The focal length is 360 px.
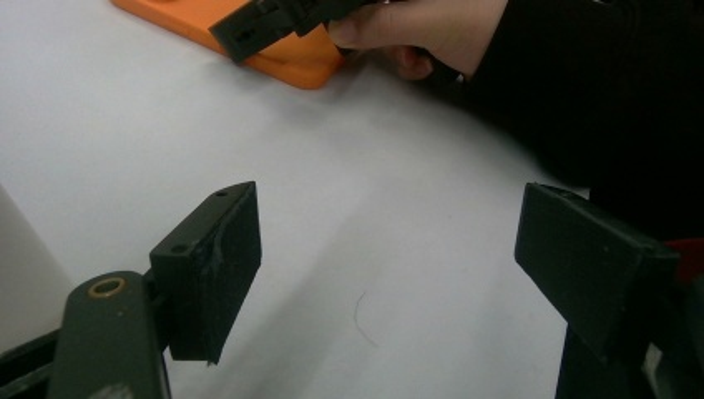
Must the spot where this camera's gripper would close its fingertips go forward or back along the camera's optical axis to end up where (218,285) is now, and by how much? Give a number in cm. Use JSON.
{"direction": "back", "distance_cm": 3.8}

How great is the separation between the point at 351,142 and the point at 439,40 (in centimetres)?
7.6

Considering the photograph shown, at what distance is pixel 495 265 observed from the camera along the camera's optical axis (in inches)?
6.93

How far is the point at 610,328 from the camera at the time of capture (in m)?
0.07

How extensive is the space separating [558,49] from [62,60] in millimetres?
266

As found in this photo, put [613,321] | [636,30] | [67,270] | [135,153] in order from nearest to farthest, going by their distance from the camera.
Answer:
[613,321] < [67,270] < [135,153] < [636,30]

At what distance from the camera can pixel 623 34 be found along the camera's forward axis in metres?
0.19

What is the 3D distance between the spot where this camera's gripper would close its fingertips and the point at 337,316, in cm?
5.7

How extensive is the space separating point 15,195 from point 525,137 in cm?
27.4

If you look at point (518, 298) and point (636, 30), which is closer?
point (518, 298)

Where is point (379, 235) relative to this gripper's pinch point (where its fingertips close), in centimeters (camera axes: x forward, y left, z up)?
(5.9, -0.3, -1.5)

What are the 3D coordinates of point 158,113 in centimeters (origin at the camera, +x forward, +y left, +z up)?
(18.4, 9.9, 4.4)

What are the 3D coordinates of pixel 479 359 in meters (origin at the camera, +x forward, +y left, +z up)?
(0.146, -0.052, -0.065)

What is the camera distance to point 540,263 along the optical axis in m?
0.09

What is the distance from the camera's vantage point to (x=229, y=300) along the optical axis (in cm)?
7.9

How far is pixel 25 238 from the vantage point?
133mm

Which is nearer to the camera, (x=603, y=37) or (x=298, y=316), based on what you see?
(x=298, y=316)

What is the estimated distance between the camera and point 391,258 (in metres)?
0.17

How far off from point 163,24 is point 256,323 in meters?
0.20

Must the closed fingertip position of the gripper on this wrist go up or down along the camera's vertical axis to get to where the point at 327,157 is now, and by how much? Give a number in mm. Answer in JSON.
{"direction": "up", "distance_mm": 25}

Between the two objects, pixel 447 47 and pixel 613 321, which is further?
pixel 447 47

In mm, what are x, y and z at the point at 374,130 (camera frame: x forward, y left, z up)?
(214, -13, 41)

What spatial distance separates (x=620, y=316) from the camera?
0.223 ft

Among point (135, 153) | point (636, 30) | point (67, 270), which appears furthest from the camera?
point (636, 30)

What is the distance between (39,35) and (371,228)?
210 mm

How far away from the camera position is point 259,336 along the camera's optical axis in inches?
5.21

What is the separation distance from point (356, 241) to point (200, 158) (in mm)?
85
